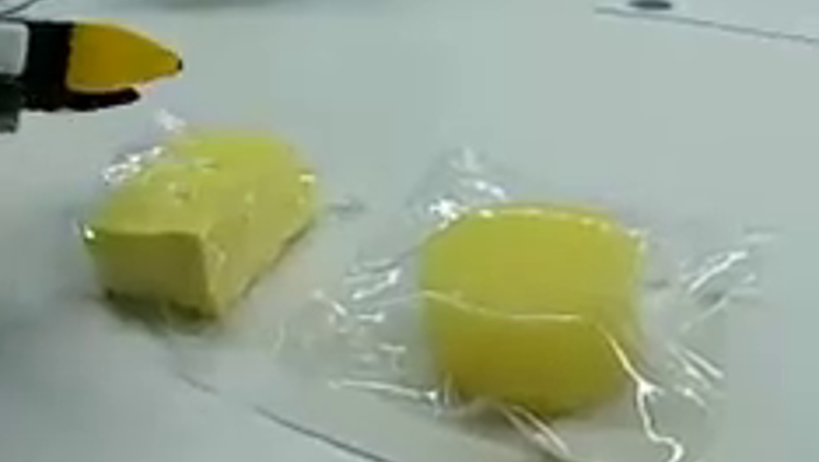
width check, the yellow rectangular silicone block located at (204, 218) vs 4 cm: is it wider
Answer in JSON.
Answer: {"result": true}
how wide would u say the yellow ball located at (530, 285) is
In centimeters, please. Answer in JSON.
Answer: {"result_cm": 6.8}
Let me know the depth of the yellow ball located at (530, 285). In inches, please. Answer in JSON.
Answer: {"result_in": 9.3}
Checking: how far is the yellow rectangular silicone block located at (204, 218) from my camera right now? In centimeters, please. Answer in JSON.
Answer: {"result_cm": 28.8}
